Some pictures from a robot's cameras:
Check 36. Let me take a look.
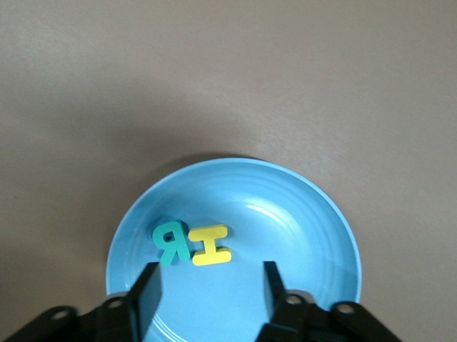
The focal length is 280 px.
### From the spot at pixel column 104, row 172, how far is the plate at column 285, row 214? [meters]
0.151

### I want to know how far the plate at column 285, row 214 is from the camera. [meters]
0.224

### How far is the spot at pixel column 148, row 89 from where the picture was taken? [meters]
0.218

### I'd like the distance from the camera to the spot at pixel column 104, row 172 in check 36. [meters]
0.224

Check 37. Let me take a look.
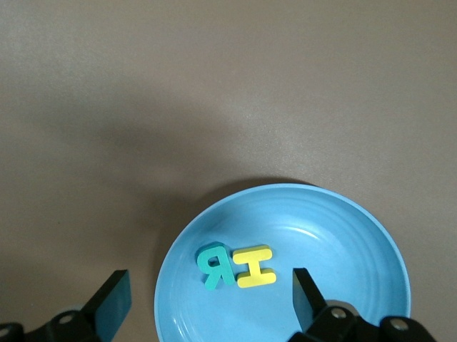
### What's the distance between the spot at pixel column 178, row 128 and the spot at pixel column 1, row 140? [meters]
0.142

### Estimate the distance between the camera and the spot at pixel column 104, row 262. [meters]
0.230

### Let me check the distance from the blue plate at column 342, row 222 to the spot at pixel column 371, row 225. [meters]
0.021

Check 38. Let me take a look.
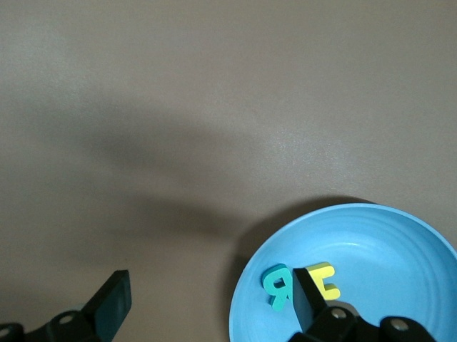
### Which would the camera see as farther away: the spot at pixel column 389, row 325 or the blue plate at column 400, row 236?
blue plate at column 400, row 236

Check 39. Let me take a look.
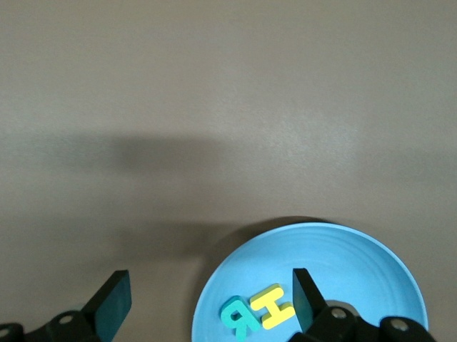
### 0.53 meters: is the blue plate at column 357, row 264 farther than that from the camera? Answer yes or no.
No

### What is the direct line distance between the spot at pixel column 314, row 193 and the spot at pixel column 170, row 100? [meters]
0.149

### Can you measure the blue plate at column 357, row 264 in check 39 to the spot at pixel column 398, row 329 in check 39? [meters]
0.162

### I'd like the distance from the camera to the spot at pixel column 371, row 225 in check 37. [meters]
0.206

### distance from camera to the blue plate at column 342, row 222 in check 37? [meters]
0.217

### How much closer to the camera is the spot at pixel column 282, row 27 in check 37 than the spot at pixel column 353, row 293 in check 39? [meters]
0.034

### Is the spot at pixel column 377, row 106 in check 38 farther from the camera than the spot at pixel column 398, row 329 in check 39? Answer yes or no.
Yes

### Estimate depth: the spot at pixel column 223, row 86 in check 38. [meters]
0.225

